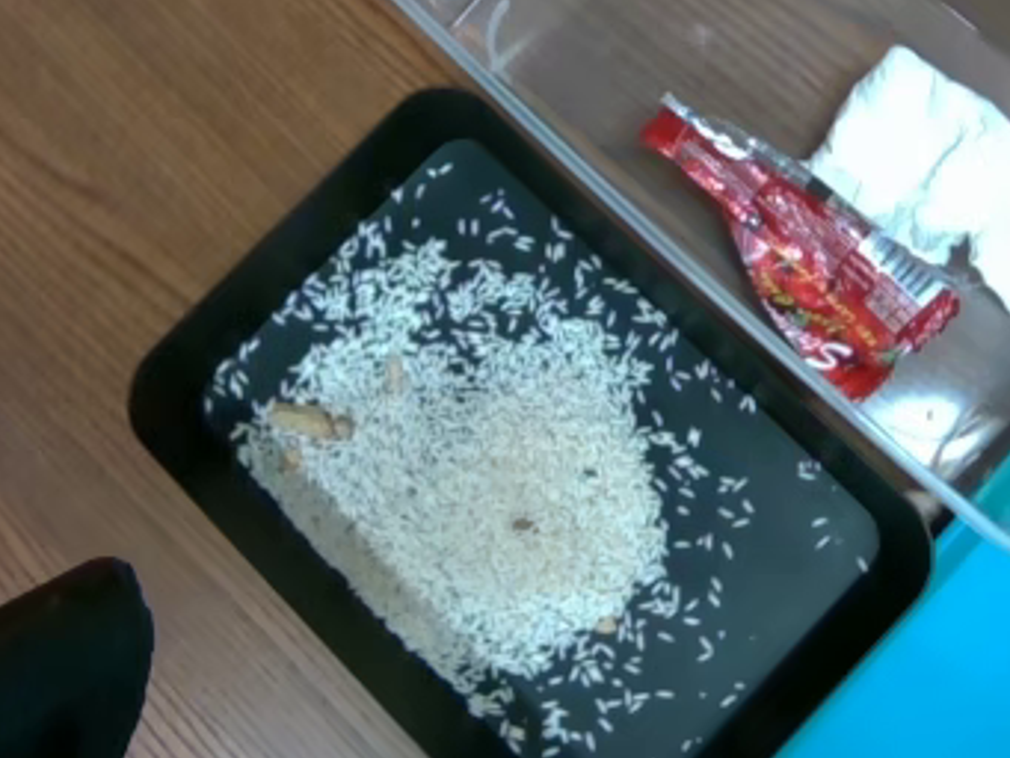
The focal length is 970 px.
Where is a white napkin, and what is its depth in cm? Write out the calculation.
Location: (922, 158)
Edges: (912, 250), (1001, 113)
Size in the image = √((1001 - 912)² + (250 - 113)²) = 163 px
Physical size ≈ 6.2 cm
Depth = focal length × physical size / size in the image = 970 × 6.2 / 163 = 36.9 cm
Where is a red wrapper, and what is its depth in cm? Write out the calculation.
Location: (857, 300)
Edges: (652, 120), (911, 351)
Size in the image = √((911 - 652)² + (351 - 120)²) = 347 px
Physical size ≈ 13.2 cm
Depth = focal length × physical size / size in the image = 970 × 13.2 / 347 = 36.9 cm
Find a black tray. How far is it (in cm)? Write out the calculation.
Location: (818, 638)
Edges: (276, 231), (779, 742)
Size in the image = √((779 - 276)² + (742 - 231)²) = 717 px
Physical size ≈ 28.4 cm
Depth = focal length × physical size / size in the image = 970 × 28.4 / 717 = 38.4 cm
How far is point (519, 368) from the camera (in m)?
0.404
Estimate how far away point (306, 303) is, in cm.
41.4
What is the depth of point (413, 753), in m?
0.387
